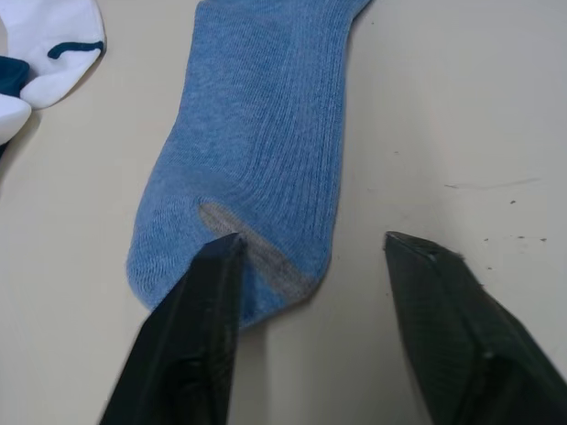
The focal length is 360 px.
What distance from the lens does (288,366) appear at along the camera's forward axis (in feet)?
0.31

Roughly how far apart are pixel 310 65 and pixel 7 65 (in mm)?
213

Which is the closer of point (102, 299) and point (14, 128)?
point (102, 299)

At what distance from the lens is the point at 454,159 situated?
107mm

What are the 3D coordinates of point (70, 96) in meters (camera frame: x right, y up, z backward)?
(-0.123, 0.067, -0.209)

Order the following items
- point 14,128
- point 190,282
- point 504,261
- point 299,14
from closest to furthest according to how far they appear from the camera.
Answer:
point 190,282 → point 504,261 → point 299,14 → point 14,128

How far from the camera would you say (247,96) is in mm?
127

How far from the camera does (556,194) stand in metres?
0.09

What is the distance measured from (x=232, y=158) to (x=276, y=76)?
0.123 ft

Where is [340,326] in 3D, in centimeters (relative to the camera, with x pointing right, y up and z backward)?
(1.5, -3.0, -9.5)

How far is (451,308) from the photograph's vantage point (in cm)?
6.4

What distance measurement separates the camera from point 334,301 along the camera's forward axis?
0.324 feet

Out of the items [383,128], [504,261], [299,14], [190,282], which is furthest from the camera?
[299,14]

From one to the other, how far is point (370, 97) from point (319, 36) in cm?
3.8

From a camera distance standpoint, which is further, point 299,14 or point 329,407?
point 299,14

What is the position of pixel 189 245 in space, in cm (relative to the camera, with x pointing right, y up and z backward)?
(-2.6, -0.9, -10.2)

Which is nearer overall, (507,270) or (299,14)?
(507,270)

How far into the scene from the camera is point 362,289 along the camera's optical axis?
98 mm

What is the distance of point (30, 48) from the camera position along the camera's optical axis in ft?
0.83

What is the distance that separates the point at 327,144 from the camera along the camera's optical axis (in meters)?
0.12

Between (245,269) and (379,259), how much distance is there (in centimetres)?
3.7

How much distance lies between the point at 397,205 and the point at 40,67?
0.24m

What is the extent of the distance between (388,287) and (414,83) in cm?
7.1
